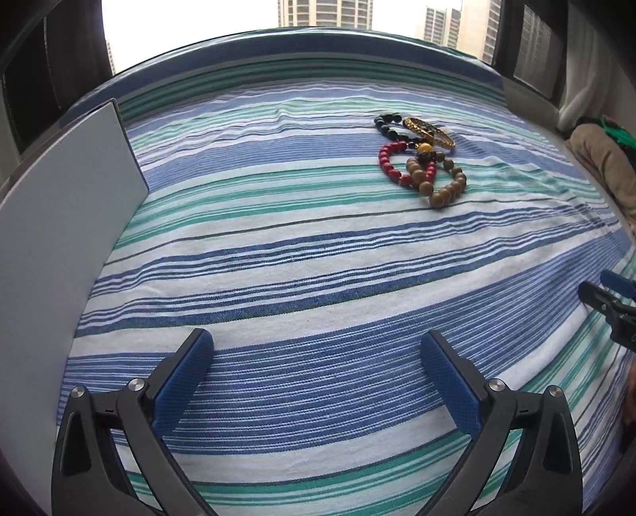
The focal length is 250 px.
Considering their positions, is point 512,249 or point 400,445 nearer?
point 400,445

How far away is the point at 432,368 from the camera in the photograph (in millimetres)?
92

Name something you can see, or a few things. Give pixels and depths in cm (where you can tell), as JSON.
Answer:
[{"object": "red bead bracelet", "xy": [392, 164]}, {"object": "tan wooden bead bracelet", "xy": [446, 188]}, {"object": "gold bangle", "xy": [429, 131]}, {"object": "dark bead bracelet", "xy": [390, 132]}, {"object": "white box wall", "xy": [52, 234]}, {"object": "striped bedspread", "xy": [301, 278], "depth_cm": 13.1}]

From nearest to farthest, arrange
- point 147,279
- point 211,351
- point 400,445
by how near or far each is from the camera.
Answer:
point 400,445 → point 211,351 → point 147,279

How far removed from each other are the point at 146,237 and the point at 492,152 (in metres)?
0.403

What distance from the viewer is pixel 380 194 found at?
174 mm

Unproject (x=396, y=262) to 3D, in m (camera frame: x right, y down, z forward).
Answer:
(0.047, -0.001, 0.137)

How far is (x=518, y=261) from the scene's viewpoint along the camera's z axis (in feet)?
0.451

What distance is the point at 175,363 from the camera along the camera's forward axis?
0.255ft

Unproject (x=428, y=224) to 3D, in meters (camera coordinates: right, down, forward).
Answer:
(0.079, -0.027, 0.157)

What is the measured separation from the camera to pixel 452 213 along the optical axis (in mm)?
164

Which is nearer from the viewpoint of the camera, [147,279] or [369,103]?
[147,279]

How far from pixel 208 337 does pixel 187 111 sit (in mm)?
412

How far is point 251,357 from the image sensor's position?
0.105m

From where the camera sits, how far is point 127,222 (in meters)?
0.160

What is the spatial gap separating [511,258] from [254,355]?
0.596 feet

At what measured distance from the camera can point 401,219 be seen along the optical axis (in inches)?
6.27

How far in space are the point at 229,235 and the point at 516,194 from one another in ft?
0.921
